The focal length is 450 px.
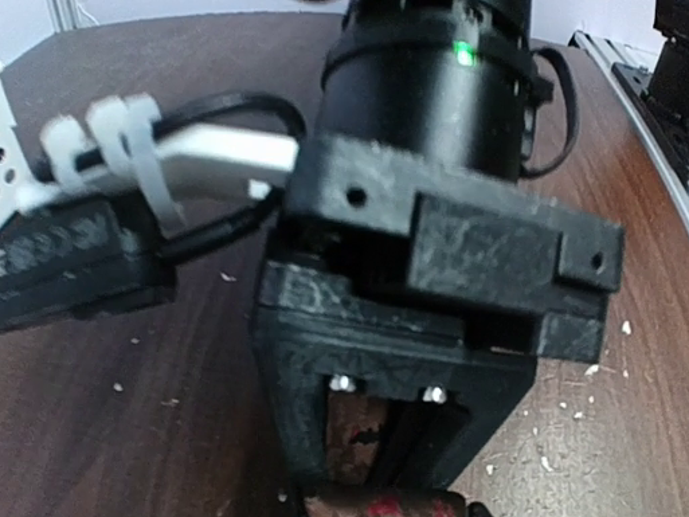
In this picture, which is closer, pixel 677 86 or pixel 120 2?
pixel 677 86

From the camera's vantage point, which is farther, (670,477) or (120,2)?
(120,2)

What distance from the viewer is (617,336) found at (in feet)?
0.560

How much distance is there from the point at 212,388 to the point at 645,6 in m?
0.625

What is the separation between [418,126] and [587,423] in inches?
5.06

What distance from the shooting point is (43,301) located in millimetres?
84

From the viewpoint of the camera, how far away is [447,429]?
10.2cm

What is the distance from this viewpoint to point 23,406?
0.492ft

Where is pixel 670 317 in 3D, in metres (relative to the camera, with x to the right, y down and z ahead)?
(0.156, 0.026, 0.177)

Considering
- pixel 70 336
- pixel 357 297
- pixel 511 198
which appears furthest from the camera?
pixel 70 336

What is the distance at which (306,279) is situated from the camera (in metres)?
0.087

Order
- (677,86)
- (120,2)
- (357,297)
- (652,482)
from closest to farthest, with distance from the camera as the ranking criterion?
1. (357,297)
2. (652,482)
3. (677,86)
4. (120,2)

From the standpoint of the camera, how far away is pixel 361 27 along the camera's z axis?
0.101 metres

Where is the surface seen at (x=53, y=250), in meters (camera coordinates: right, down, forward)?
(-0.064, -0.003, 0.085)

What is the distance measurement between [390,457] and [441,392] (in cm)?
4.0

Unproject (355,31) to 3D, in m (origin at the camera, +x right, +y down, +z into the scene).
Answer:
(0.002, -0.056, 0.103)

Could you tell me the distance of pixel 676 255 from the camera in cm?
20.5

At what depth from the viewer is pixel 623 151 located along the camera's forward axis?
0.277 metres

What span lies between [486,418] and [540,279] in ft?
0.145

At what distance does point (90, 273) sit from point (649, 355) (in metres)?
0.206

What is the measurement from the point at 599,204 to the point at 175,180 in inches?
9.10

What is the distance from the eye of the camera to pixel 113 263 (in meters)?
0.088
